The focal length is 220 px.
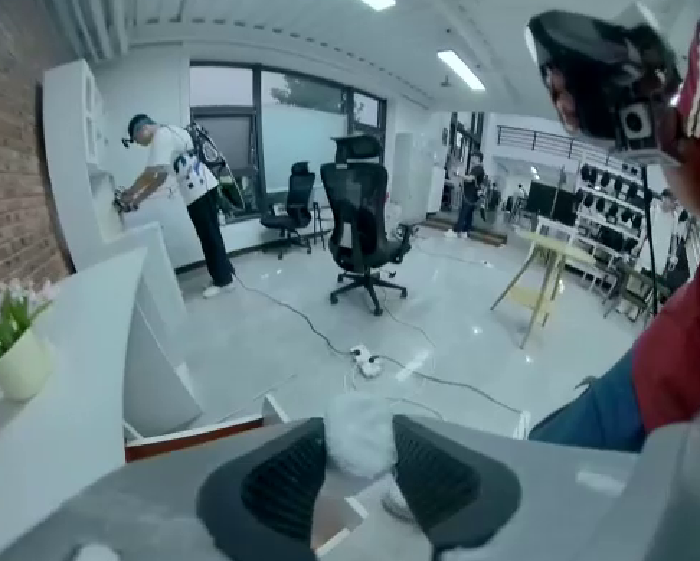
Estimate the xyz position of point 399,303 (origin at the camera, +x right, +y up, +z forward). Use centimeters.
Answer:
(40.6, -18.5, 174.1)

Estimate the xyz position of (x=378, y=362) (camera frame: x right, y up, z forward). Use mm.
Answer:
(155, -449, 1130)

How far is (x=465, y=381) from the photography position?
3.416 ft

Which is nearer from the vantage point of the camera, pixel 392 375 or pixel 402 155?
pixel 392 375

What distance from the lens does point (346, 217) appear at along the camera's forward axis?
1.399 meters

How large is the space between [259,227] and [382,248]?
2142 mm

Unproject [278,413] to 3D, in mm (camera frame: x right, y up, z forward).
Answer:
(-140, -256, 365)

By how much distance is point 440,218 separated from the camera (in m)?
4.465

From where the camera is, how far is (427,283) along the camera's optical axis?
209.1cm

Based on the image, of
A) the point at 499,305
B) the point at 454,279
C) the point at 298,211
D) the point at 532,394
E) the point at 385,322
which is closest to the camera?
the point at 532,394

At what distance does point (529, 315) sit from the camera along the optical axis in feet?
5.429

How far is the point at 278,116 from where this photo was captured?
2633 mm

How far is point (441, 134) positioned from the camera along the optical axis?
15.056ft

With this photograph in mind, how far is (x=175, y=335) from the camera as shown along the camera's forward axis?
1.297 meters

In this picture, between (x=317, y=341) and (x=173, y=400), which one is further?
(x=317, y=341)

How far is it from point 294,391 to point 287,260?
185.5 cm

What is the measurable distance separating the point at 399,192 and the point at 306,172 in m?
2.084

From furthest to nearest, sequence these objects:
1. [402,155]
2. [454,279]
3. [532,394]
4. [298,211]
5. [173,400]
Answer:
[402,155]
[298,211]
[454,279]
[532,394]
[173,400]

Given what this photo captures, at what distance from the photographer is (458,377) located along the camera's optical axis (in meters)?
1.070

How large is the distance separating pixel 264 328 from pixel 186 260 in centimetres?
177.7

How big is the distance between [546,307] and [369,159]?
1584mm

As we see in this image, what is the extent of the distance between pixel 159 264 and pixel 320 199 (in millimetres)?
2652

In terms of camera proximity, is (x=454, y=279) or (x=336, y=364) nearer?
(x=336, y=364)
